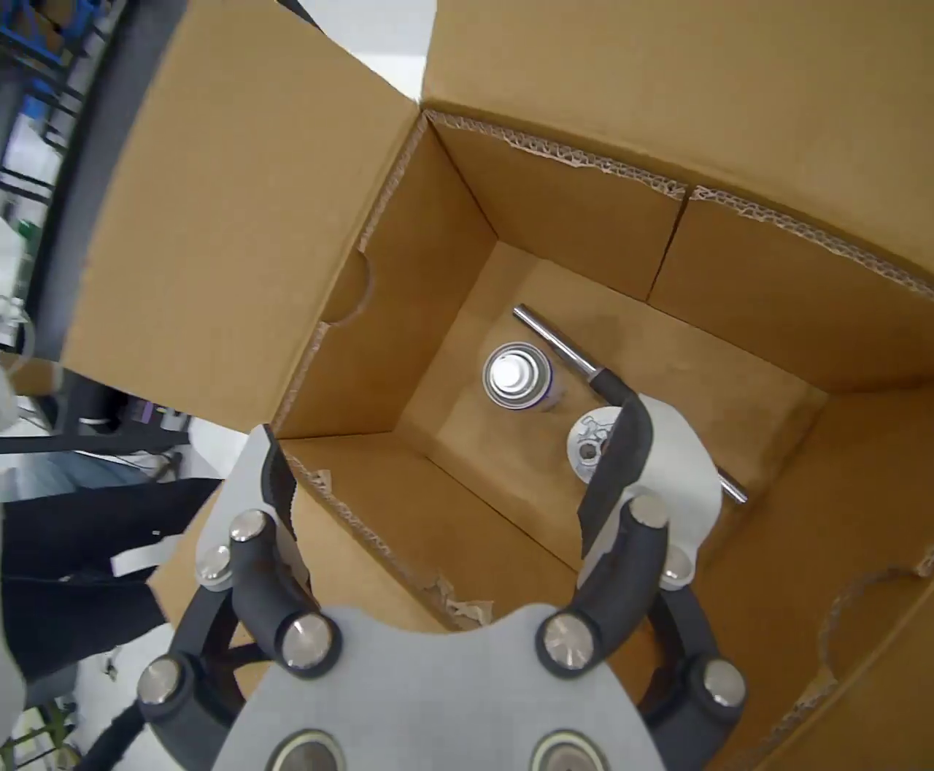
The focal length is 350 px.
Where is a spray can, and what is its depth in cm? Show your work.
Location: (517, 376)
Edges: (482, 376), (553, 376)
Size in the image = 553 - 482 = 71 px
Actual size ≈ 4.5 cm
Depth = focal length × actual size / size in the image = 350 × 4.5 / 71 = 22.2 cm
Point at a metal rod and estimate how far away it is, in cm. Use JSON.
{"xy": [552, 339], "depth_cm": 30.0}
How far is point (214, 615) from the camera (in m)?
0.069
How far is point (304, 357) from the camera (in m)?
0.227
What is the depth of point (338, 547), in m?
0.195
